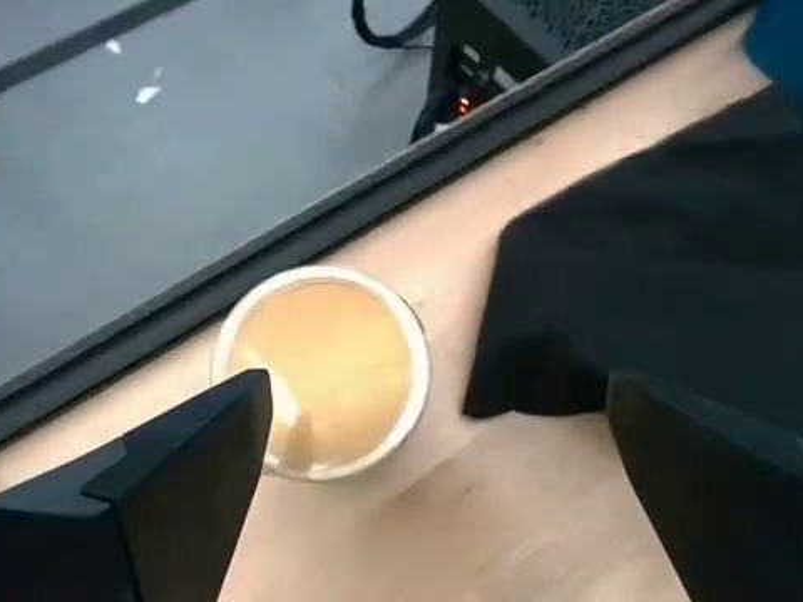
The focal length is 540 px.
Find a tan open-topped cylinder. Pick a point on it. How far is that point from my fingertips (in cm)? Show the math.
Where the fingertips would meet: pixel (436, 401), depth ≈ 11.0 cm
Tan open-topped cylinder: pixel (320, 372), depth ≈ 14.5 cm
Ahead = object depth - fingertip depth = 14.5 - 11.0 = 3.5 cm
Right of the fingertips ≈ -2.8 cm
Down from the fingertips ≈ -0.2 cm
Total distance = √(ahead² + right² + down²) = √(3.5² + (-2.8)² + (-0.2)²) = 4.5 cm
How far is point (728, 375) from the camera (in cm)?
21.0
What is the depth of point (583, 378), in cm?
21.4
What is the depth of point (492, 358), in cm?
23.4
